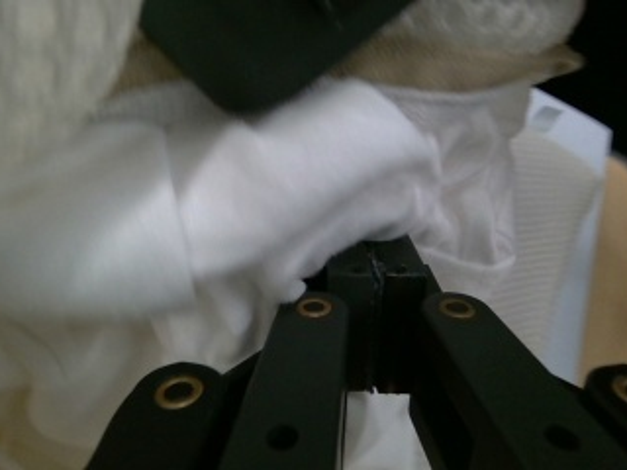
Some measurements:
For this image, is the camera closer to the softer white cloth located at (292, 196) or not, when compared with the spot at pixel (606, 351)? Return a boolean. true
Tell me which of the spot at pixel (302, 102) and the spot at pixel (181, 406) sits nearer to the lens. the spot at pixel (181, 406)
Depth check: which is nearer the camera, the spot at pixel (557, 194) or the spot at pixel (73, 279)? the spot at pixel (73, 279)
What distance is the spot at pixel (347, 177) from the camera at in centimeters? 8.2 cm
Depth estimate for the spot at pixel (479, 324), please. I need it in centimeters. 6.9 cm
